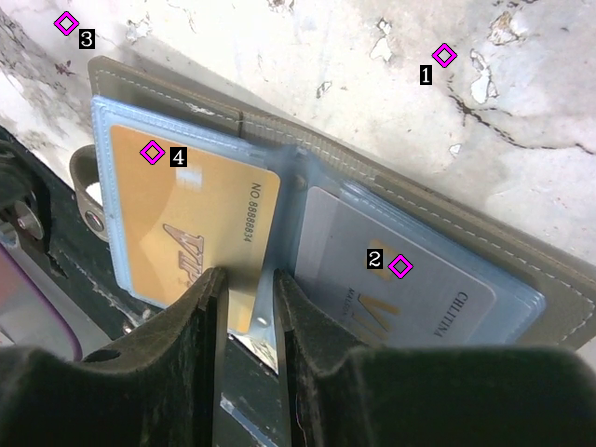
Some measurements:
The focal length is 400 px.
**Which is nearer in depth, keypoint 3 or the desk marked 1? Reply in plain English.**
I'd say the desk marked 1.

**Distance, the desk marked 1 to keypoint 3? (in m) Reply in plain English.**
The distance is about 0.143 metres.

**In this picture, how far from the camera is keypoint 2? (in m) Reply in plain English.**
Around 0.109 metres.

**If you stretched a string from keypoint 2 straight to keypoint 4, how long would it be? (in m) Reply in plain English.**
They're about 0.079 metres apart.

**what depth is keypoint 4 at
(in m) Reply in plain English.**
Around 0.120 metres.

